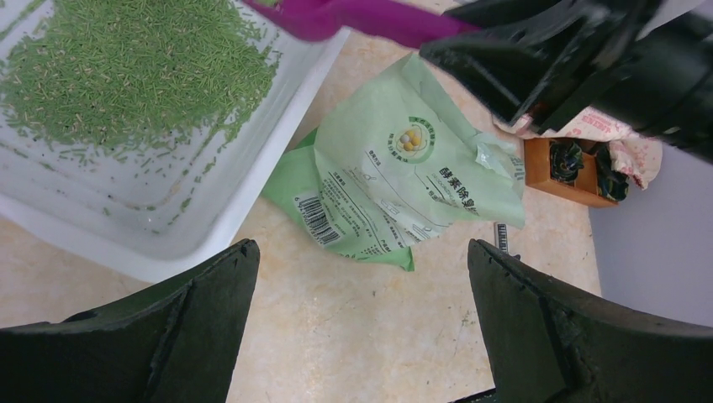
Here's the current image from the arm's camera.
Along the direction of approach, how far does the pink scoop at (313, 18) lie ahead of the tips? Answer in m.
0.191
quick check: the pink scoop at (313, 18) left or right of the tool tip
left
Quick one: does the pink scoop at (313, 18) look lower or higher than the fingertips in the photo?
higher
